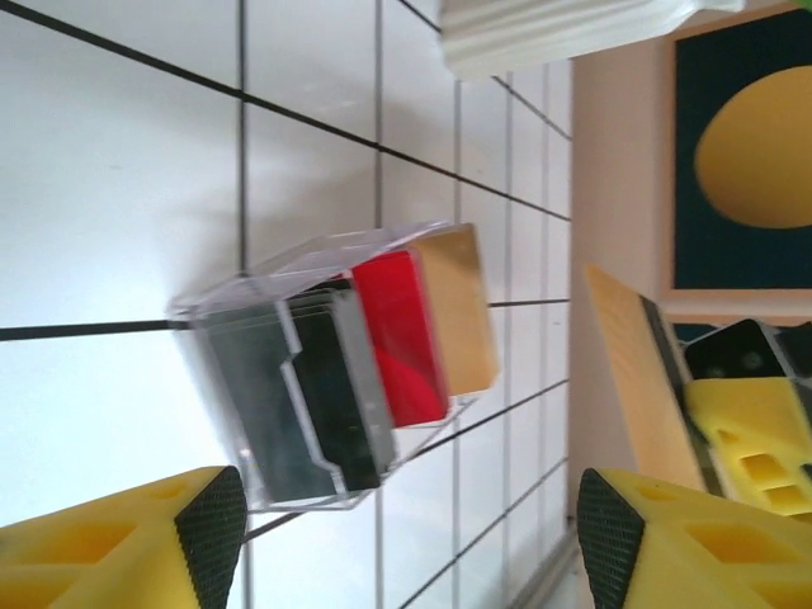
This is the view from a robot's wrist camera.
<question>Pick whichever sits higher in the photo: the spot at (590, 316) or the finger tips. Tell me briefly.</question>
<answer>In the photo, the spot at (590, 316) appears higher than the finger tips.</answer>
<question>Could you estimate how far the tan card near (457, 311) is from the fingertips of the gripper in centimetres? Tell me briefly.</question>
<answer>Distance is 15.8 centimeters.</answer>
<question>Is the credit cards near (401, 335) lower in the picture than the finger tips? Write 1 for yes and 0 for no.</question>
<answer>0.</answer>
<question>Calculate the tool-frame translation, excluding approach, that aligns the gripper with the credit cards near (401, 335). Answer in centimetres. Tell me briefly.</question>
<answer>Shift 0.3 centimeters to the left and 4.1 centimeters down.</answer>
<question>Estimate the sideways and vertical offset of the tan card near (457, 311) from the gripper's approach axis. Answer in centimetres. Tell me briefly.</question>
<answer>Move 2.4 centimeters to the right and 3.9 centimeters down.</answer>
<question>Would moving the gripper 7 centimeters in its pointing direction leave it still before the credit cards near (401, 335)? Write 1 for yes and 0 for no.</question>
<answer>1</answer>
